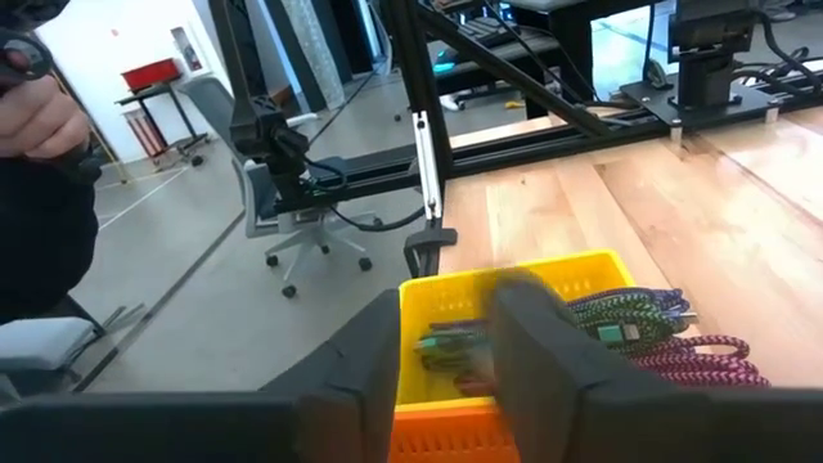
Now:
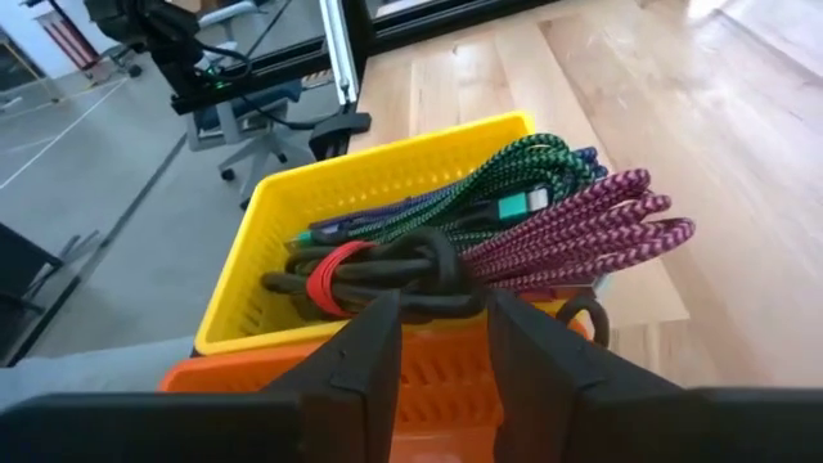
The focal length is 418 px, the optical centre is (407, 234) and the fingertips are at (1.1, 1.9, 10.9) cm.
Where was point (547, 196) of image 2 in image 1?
[637, 330]
